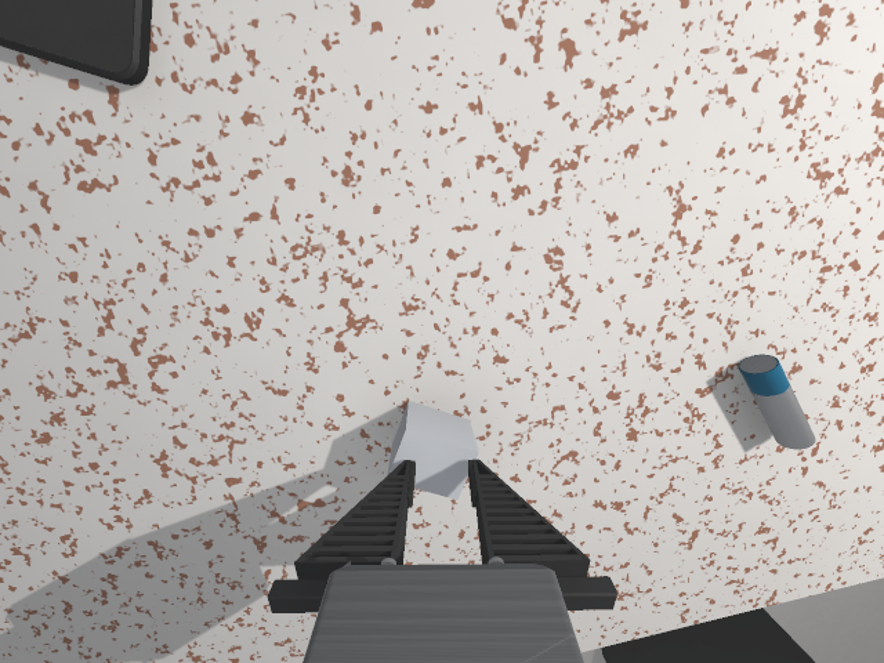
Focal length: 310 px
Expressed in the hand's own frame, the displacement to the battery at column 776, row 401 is 202 mm to the right, 18 mm up and 32 mm forward.
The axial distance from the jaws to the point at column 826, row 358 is 53 mm.
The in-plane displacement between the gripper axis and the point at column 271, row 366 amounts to 99 mm to the left and 40 mm up.
